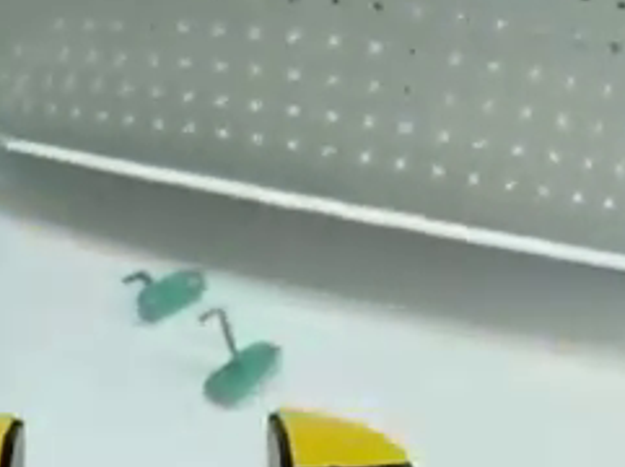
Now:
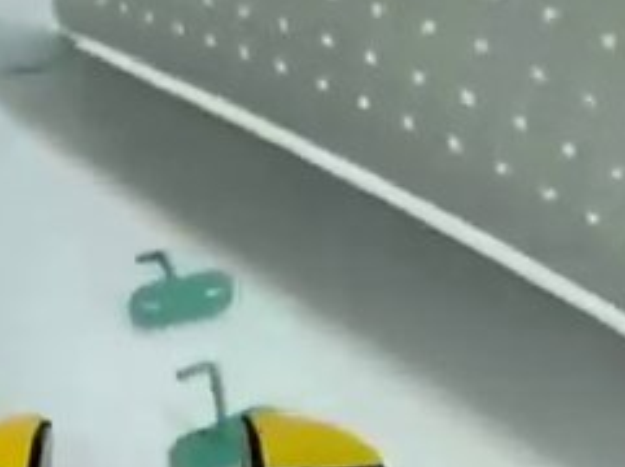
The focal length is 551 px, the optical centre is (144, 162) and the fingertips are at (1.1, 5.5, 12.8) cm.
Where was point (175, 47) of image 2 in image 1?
[102, 132]
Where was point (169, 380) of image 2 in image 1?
[184, 338]
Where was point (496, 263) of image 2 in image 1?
[440, 236]
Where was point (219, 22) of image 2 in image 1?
[137, 104]
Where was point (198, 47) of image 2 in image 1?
[121, 128]
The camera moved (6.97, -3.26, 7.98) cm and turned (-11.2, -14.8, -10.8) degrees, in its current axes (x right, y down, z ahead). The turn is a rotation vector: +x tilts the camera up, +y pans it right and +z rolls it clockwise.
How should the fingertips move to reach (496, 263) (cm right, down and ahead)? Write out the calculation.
Match in image 1: (440, 236)
Lens distortion: too large to triangulate
Depth by eye ≈ 23.0 cm
Right of the camera ≈ 17.5 cm
Down from the camera ≈ 5.0 cm
From the fingertips = (right, down, depth) − fingertips = (17.5, 5.0, 23.0) − (1.1, 5.5, 12.8) = (16.4, -0.5, 10.2) cm
Would the fingertips close on that exact spot? no
